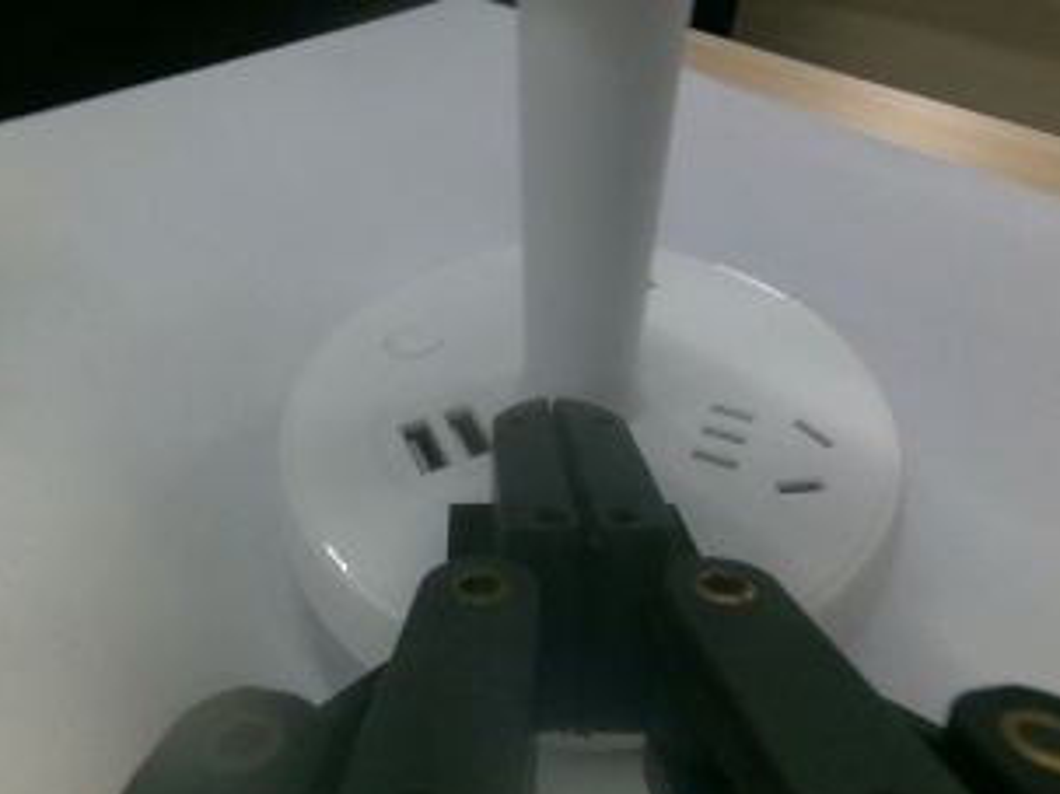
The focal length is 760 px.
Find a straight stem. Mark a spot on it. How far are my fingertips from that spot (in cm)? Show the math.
Where the fingertips would meet: pixel (545, 463), depth ~ 11.2 cm
Straight stem: pixel (592, 194), depth ~ 10.6 cm
Ahead = object depth - fingertip depth = 10.6 - 11.2 = -0.6 cm
Right of the fingertips ~ 0.6 cm
Down from the fingertips ~ -3.8 cm
Distance = sqrt(ahead**2 + right**2 + down**2) = sqrt((-0.6)**2 + 0.6**2 + (-3.8)**2) = 3.9 cm
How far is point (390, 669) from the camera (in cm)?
6.0
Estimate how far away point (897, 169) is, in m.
0.264
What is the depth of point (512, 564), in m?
0.074
